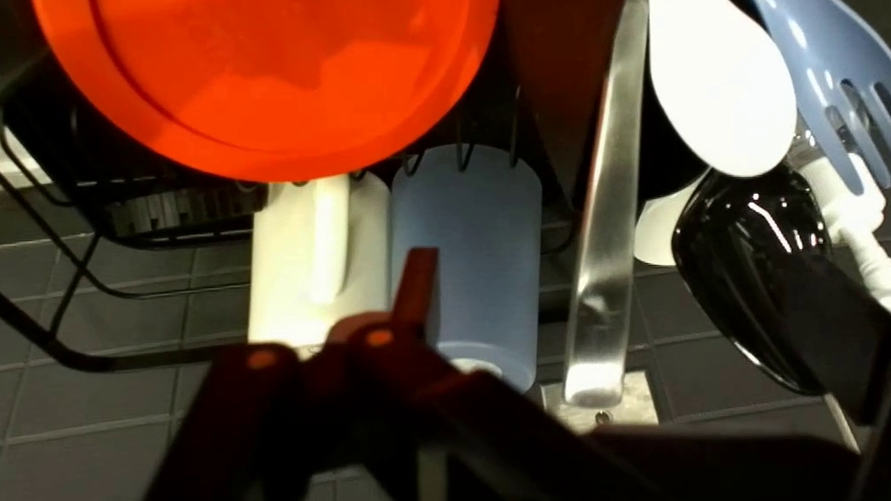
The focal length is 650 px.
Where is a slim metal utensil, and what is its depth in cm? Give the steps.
Pixel: (594, 340)
Edges: (588, 182), (637, 187)
Span in the image = sqrt((637 - 588)^2 + (187 - 182)^2) = 49 px
Actual span: about 1.3 cm
Depth = focal length * actual span / span in the image = 650 * 1.3 / 49 = 17.2 cm
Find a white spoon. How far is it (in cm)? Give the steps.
Pixel: (719, 71)
Edges: (650, 74), (739, 10)
Span in the image = sqrt((739 - 650)^2 + (74 - 10)^2) = 110 px
Actual span: about 2.8 cm
Depth = focal length * actual span / span in the image = 650 * 2.8 / 110 = 16.5 cm
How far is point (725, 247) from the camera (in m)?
0.196
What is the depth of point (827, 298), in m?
0.141
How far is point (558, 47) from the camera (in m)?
0.206
